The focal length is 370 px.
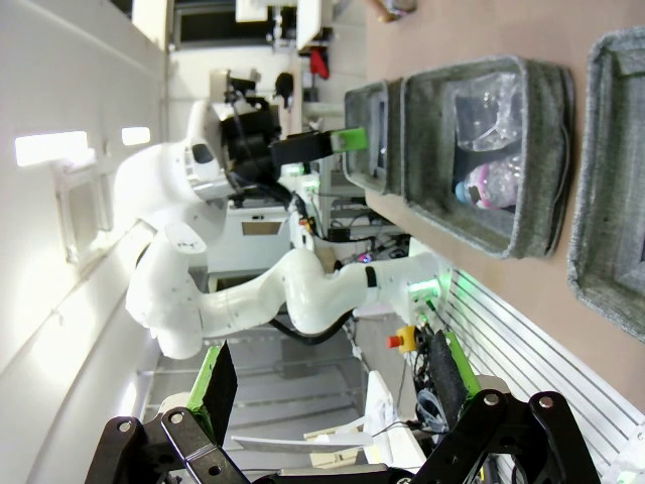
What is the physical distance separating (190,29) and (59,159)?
3.904m

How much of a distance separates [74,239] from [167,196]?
8.449 ft

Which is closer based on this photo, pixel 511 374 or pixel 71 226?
pixel 511 374

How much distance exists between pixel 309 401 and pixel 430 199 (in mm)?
3671

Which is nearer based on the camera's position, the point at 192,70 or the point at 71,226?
the point at 71,226

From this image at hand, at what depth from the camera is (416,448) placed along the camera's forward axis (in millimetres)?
844

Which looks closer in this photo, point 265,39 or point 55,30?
point 55,30

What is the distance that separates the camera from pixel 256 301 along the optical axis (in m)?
0.848

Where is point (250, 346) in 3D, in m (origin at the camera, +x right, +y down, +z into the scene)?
(-0.886, 1.193, 4.480)

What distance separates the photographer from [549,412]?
0.080 metres

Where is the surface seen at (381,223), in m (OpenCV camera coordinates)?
(0.421, -0.193, 2.567)

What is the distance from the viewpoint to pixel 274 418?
140.22 inches

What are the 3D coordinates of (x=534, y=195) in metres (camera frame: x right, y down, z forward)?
(0.217, -0.057, 0.332)

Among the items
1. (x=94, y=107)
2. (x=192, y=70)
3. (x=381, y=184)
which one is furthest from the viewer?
(x=192, y=70)

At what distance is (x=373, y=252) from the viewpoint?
2704 millimetres

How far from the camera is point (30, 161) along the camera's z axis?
5.868 feet

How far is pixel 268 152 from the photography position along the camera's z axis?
1.382 ft

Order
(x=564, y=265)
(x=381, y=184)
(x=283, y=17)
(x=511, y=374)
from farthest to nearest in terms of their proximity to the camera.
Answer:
(x=283, y=17) → (x=381, y=184) → (x=511, y=374) → (x=564, y=265)

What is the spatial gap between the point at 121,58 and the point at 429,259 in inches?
156.66

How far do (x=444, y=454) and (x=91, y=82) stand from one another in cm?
361.0

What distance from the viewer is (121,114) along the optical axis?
11.180 feet

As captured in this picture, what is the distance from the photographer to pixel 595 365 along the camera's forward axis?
11.90 inches

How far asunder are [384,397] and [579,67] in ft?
3.317
